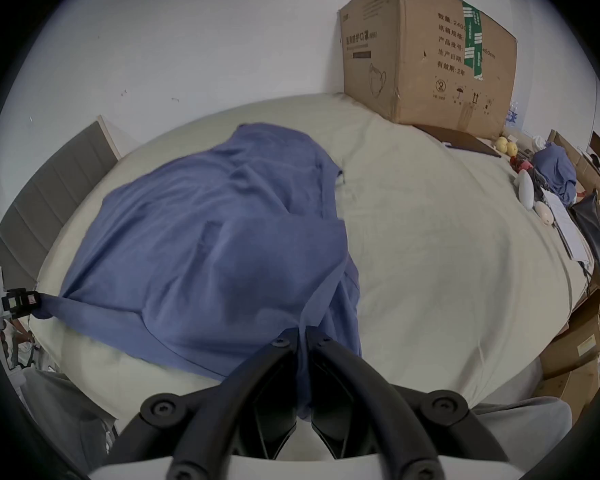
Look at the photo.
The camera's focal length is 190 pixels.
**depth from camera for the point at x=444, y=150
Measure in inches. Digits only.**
13.1

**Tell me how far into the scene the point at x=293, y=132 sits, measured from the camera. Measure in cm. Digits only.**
36.3

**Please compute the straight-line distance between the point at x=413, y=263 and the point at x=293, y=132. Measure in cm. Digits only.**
33.4

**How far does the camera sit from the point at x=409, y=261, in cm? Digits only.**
18.1

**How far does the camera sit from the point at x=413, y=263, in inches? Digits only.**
7.0

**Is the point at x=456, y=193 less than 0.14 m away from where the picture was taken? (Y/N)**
N.

